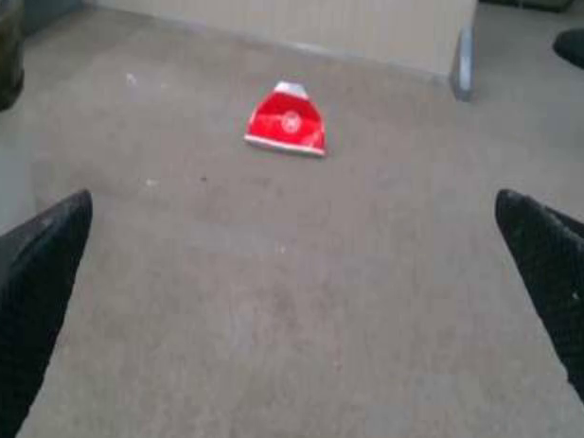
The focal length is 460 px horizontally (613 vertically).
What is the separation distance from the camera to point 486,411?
537 millimetres

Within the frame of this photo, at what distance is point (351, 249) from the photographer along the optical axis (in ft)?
2.353

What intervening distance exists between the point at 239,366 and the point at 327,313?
137 mm

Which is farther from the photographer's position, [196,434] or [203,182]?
[203,182]

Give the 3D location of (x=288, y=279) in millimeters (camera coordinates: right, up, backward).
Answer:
(-6, -63, -652)

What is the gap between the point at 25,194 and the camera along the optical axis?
24.42 inches

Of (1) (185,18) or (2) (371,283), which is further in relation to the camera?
(1) (185,18)

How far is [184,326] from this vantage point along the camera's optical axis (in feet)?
1.849

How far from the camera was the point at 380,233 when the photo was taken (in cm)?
76.0

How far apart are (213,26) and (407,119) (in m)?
0.743

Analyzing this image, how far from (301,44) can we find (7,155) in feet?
3.491

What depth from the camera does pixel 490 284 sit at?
700 millimetres

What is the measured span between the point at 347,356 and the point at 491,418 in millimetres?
163

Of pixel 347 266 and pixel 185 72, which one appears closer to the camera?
pixel 347 266

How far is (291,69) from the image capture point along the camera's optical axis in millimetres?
1271

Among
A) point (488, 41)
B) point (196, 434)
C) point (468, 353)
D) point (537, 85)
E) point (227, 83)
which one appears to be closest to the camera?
point (196, 434)

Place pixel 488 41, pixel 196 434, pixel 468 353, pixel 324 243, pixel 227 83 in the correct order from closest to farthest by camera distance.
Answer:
pixel 196 434, pixel 468 353, pixel 324 243, pixel 227 83, pixel 488 41

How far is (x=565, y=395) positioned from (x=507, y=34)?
1.513 meters

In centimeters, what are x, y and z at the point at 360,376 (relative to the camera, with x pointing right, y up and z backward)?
(7.8, -13.7, -54.9)

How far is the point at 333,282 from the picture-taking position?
25.90 inches

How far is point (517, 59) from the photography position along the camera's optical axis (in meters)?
1.586

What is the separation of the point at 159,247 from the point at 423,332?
14.73 inches

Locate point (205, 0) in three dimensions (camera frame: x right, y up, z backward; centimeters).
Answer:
(-28.6, 54.6, -149.7)
